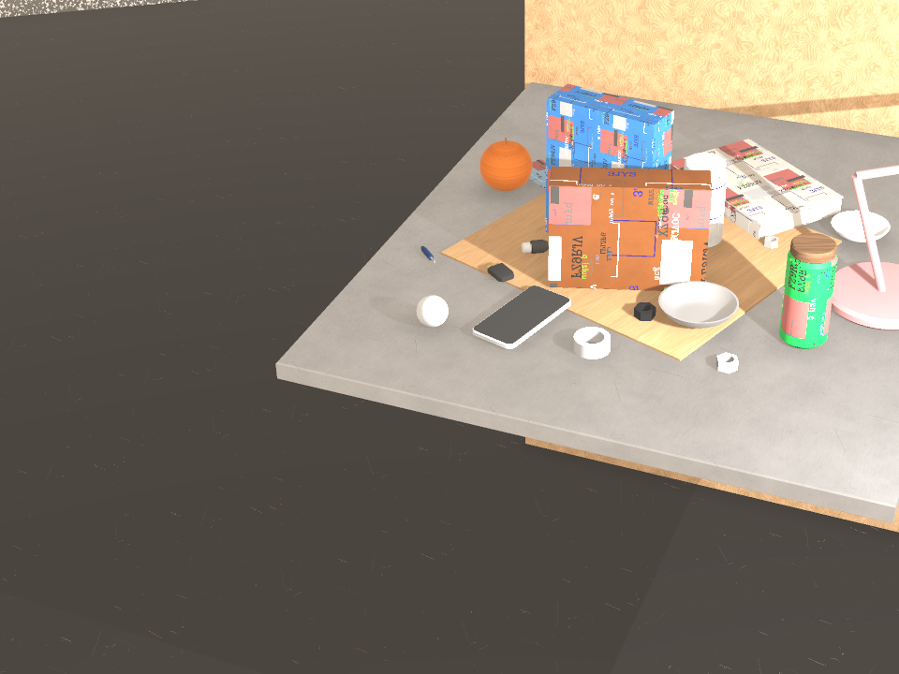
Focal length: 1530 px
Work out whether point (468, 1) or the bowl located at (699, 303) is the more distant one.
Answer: point (468, 1)
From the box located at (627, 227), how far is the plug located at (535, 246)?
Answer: 0.18 m
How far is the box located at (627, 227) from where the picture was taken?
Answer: 2.07 m
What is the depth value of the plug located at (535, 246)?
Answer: 2.20 m
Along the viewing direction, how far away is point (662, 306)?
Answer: 2.04 m
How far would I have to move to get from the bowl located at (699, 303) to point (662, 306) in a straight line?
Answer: 0.07 m
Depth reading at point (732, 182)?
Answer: 2.32 m
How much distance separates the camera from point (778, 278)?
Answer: 2.13 m
